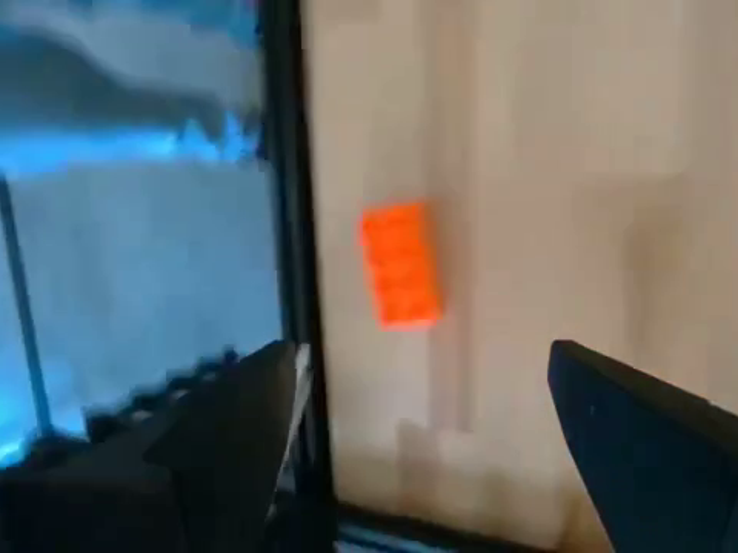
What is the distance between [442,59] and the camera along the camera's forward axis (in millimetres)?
260

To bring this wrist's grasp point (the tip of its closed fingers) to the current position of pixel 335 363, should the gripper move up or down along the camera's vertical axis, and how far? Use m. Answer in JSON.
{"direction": "down", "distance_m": 0.039}

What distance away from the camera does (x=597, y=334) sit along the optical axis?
9.78 inches

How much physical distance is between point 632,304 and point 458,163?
0.375 feet

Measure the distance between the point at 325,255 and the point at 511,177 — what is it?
123mm

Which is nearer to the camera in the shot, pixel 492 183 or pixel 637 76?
pixel 637 76

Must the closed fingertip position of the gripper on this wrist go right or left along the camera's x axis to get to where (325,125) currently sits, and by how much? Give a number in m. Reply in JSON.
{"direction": "left", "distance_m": 0.040}

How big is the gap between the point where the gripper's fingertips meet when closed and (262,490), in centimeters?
4.6

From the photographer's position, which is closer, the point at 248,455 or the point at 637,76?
the point at 248,455

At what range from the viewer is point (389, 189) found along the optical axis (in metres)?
0.286

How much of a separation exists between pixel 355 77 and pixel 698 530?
27.0 cm

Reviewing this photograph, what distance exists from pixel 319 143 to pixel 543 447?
0.219 meters

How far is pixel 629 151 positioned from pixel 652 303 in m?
0.074

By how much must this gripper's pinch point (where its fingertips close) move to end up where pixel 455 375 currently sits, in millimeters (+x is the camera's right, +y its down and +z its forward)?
(36, 40, 178)

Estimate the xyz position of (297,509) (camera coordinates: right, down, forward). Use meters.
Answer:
(-0.045, 0.147, 0.314)

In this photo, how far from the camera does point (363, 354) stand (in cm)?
31.2

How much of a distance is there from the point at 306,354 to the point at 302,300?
0.035 m

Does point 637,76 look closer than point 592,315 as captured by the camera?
Yes

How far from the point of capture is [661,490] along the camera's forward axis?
0.071 m

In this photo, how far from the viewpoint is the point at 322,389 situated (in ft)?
1.073

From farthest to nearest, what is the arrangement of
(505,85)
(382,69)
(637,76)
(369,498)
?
(369,498) → (382,69) → (505,85) → (637,76)

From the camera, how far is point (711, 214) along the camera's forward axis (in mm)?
218

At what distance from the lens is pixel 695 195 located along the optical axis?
220 mm

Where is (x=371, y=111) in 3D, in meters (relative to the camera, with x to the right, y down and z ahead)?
(0.002, -0.095, 0.283)

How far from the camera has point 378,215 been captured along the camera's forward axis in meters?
0.281

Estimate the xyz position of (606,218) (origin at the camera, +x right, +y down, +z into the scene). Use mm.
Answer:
(117, -28, 238)

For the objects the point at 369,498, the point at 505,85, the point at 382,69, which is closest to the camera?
the point at 505,85
